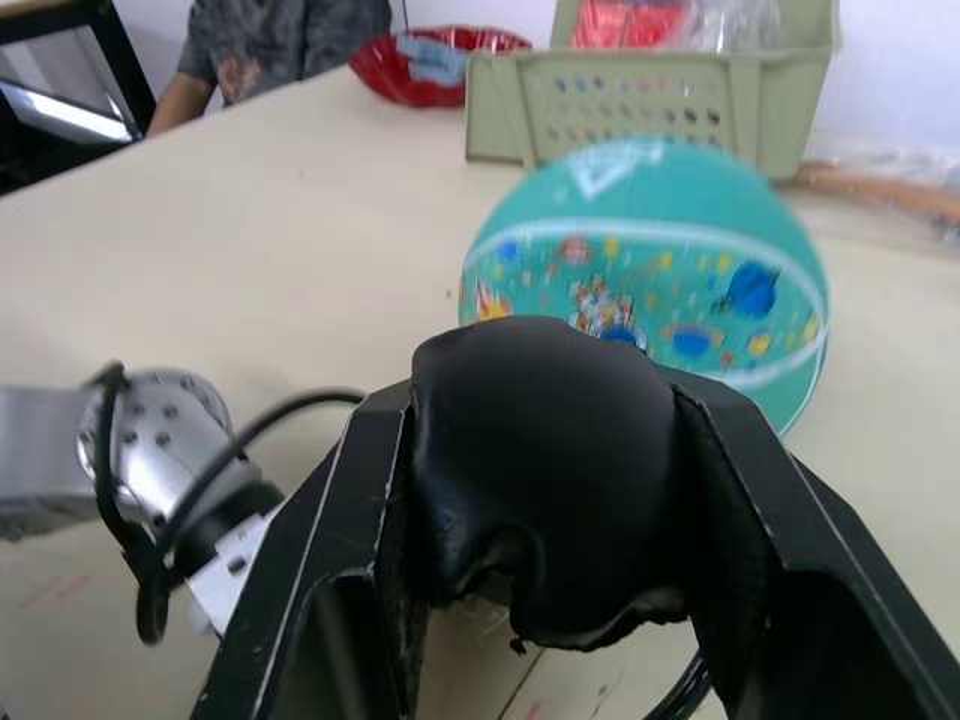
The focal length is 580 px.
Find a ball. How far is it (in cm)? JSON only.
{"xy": [654, 243], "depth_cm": 21.5}
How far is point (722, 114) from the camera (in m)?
0.468
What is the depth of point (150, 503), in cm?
22.7
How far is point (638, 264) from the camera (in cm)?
21.7
